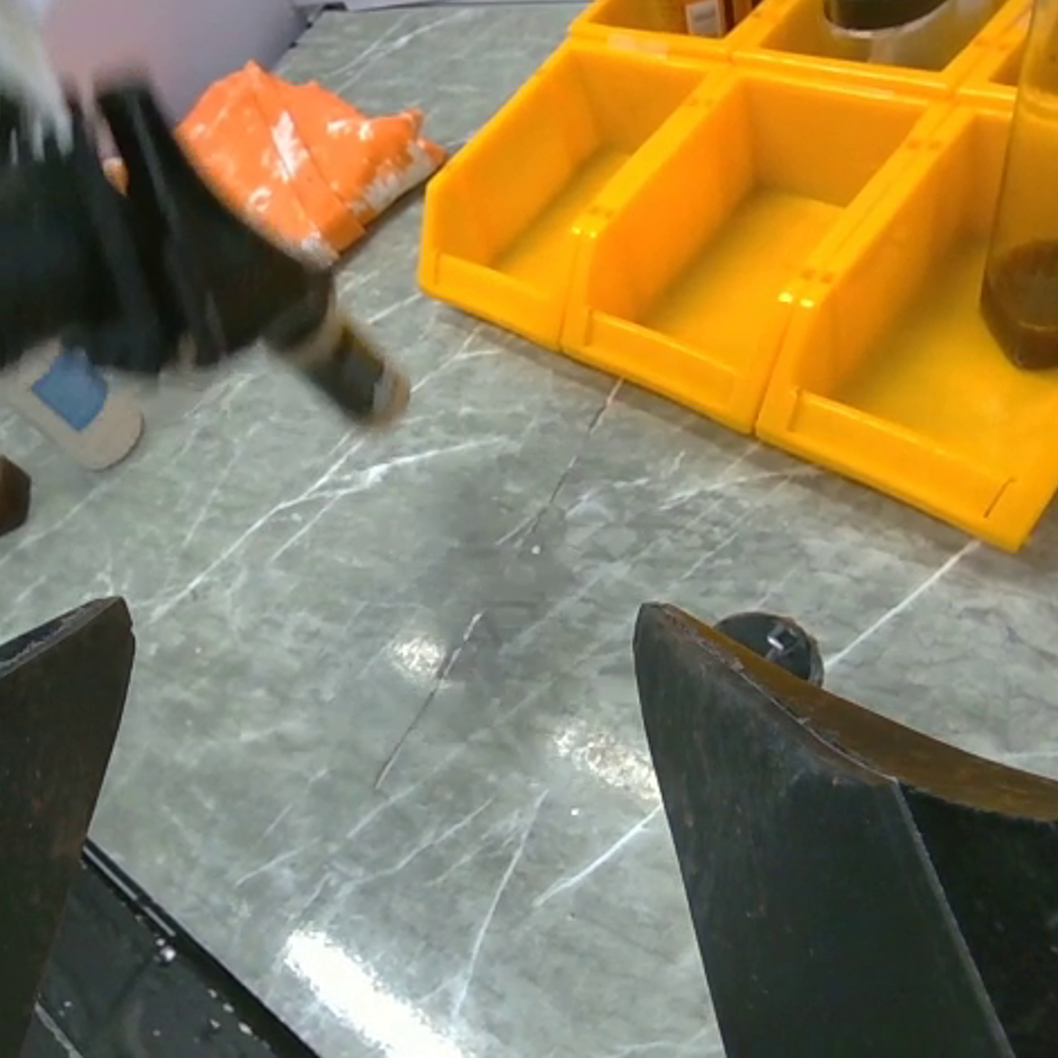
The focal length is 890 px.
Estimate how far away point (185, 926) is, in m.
0.440
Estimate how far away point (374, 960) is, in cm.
39.5
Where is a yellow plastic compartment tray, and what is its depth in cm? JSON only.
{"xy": [703, 246], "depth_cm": 52.5}
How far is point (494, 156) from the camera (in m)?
0.548
